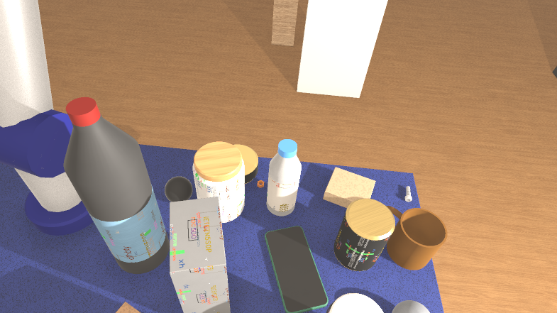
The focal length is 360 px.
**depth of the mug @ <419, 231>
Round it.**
approximately 0.64 m

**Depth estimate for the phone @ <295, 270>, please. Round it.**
approximately 0.59 m

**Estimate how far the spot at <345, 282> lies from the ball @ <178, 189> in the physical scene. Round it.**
approximately 0.32 m

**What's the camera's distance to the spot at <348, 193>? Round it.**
approximately 0.68 m

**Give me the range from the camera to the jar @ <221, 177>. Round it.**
approximately 0.55 m

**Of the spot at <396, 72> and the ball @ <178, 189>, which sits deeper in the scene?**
the spot at <396, 72>

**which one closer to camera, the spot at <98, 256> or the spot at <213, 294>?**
the spot at <213, 294>

